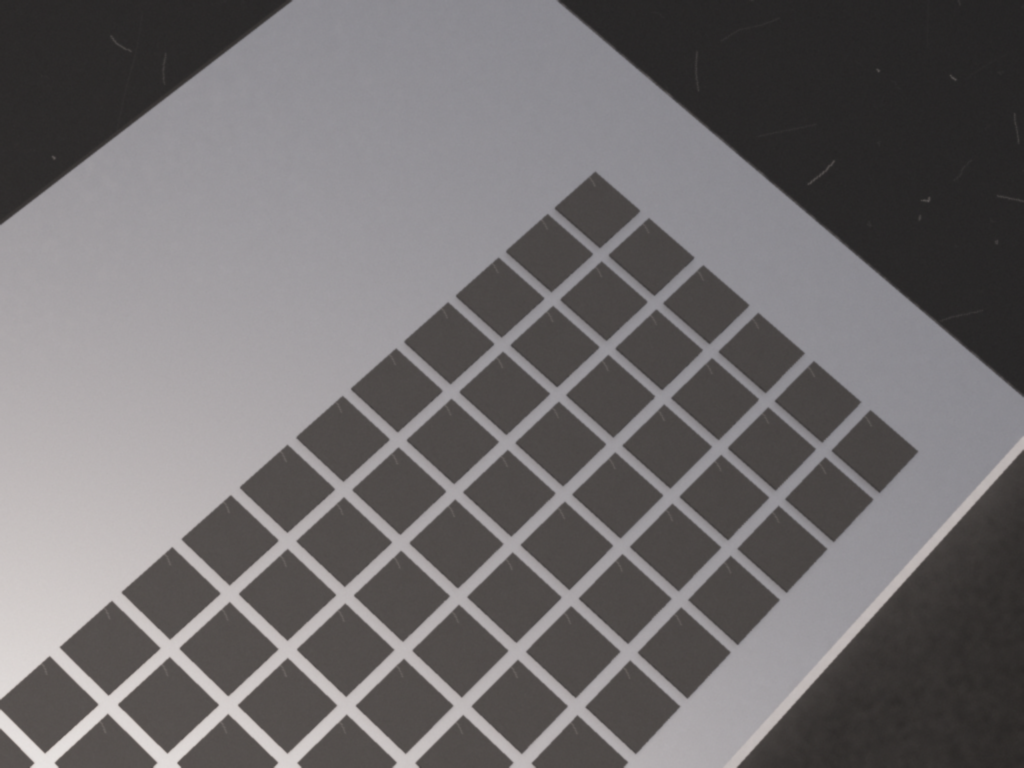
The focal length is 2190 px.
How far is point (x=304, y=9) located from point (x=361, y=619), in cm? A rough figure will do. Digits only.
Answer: 17
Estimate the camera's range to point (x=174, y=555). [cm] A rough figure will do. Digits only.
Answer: 51
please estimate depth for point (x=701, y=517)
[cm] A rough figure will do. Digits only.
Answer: 54
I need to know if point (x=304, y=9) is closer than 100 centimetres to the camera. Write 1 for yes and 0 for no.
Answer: 1
